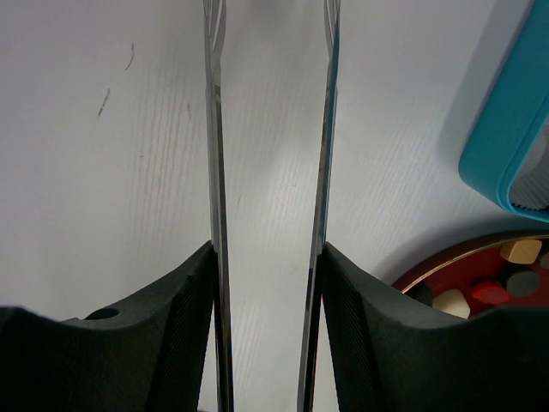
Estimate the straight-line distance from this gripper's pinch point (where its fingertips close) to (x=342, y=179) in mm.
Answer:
143

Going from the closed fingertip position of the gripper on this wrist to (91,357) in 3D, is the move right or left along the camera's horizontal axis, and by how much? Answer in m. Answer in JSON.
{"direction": "left", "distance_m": 0.023}

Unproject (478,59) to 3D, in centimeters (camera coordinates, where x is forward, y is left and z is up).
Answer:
(23.6, -14.4, 10.5)

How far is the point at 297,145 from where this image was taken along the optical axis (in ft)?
0.86

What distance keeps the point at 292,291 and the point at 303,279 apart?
0.056ft

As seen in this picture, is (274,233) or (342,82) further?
(274,233)

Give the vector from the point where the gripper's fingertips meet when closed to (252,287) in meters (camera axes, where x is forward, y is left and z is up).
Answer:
(0.170, 0.018, -0.058)

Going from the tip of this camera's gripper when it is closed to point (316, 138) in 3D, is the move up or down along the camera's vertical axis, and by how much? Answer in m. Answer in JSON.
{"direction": "up", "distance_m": 0.072}

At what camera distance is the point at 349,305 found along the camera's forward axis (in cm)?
9.0

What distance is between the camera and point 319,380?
36.8 centimetres

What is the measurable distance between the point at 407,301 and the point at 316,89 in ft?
0.64

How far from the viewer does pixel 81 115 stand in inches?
10.08

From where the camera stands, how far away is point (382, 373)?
2.57 inches

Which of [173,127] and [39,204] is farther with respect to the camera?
[39,204]

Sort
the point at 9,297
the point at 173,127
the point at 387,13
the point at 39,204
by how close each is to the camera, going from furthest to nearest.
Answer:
the point at 9,297
the point at 39,204
the point at 173,127
the point at 387,13

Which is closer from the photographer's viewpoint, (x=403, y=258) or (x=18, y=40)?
(x=18, y=40)

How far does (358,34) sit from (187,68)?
12.3 cm

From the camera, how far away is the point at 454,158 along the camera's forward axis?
265 millimetres

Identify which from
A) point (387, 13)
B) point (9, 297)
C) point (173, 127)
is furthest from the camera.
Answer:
point (9, 297)

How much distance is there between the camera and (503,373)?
3.6 centimetres

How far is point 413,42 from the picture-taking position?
23.3cm

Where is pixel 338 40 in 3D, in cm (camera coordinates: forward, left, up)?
(23.3, -4.4, 11.6)

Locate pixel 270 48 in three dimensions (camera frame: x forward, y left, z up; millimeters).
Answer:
(236, 3, 112)

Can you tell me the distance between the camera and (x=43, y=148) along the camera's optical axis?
26.7 cm

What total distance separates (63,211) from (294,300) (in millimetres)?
223

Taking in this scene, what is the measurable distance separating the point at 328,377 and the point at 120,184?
0.29 m

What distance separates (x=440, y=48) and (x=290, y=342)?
292 millimetres
